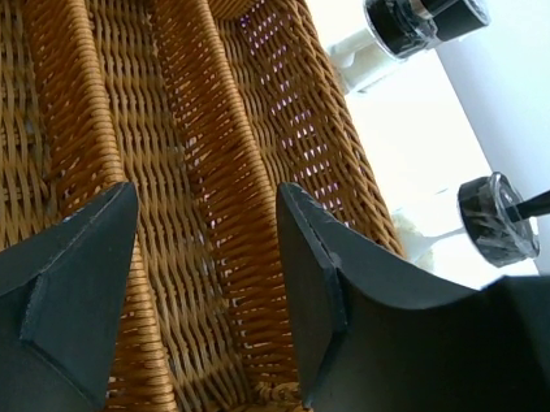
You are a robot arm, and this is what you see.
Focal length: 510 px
The Euclidean distance from the gripper fingertips to the brown wicker divided tray at (29,48) is 0.155 m.
